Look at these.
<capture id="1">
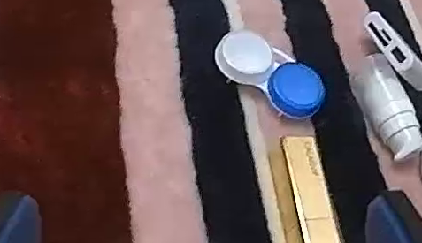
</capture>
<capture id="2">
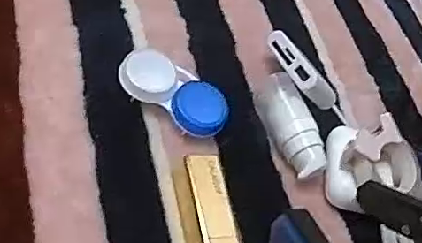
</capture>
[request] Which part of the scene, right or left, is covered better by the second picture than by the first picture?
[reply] right
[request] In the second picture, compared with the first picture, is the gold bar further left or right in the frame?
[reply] left
